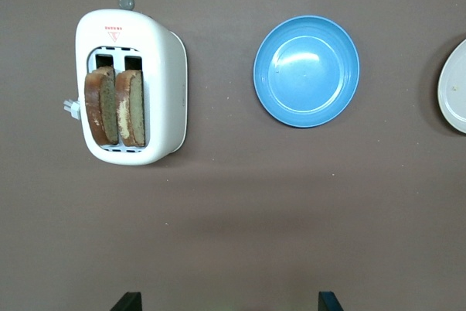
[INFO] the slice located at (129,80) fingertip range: 337 mm.
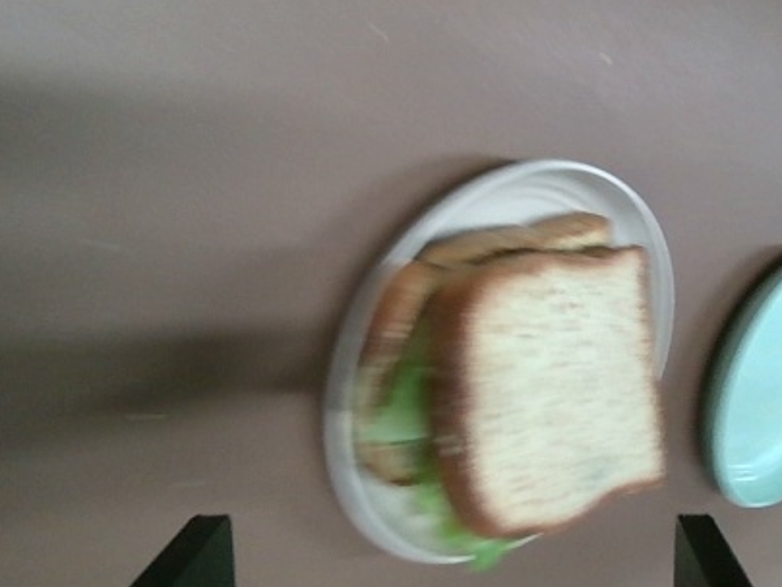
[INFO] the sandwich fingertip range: 127 mm.
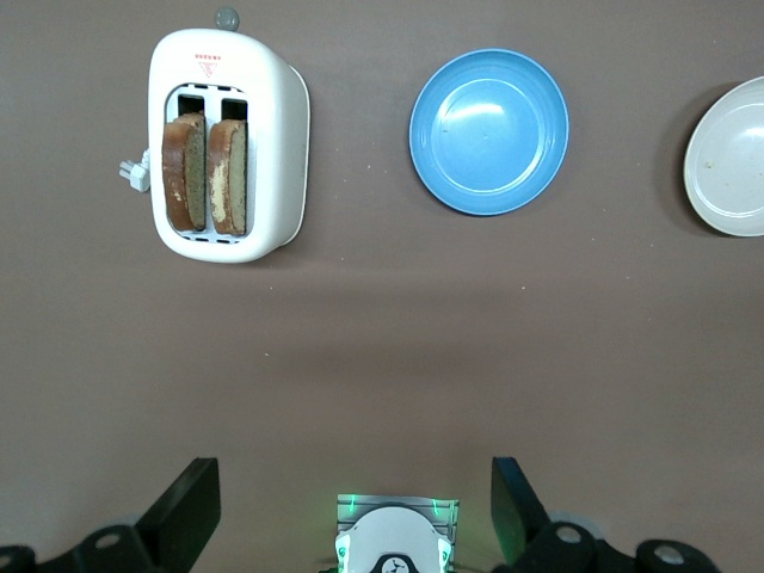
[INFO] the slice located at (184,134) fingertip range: 352 mm.
